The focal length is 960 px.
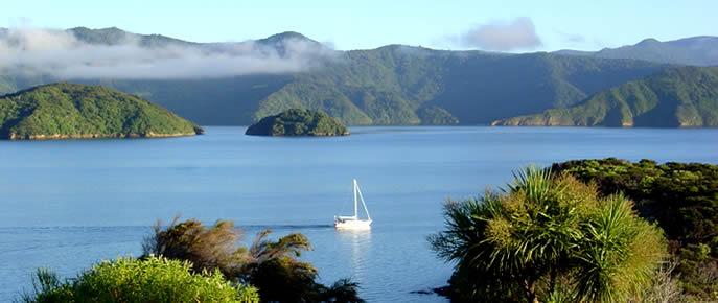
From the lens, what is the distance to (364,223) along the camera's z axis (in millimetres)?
67125

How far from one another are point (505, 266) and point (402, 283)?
70.6 ft

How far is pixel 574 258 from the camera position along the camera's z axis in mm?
23297

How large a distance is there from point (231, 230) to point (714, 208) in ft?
67.8

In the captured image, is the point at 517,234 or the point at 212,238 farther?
the point at 212,238

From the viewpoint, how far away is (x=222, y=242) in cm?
3291

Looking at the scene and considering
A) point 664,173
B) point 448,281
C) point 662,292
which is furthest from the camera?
point 664,173

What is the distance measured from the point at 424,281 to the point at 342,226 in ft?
71.4

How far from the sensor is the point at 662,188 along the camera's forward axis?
1821 inches

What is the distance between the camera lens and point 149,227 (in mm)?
66375

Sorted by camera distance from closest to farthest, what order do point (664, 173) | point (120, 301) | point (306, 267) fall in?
point (120, 301) < point (306, 267) < point (664, 173)

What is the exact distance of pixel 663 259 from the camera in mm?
30969

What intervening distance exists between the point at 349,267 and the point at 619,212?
90.0 ft

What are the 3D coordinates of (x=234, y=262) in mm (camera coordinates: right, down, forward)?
(-4131, 3697, 32000)

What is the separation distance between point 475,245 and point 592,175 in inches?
1133

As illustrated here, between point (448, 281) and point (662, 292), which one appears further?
point (448, 281)

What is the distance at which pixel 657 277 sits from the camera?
24.9 meters

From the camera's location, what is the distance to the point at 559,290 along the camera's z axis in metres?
23.7

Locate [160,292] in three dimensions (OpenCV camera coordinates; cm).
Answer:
(-395, 280, 1919)

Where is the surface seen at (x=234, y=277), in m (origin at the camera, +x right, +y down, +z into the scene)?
(-4.07, 4.12, 31.53)

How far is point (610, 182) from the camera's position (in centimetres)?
4938

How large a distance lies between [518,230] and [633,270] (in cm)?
288

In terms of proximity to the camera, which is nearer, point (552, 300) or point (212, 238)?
point (552, 300)
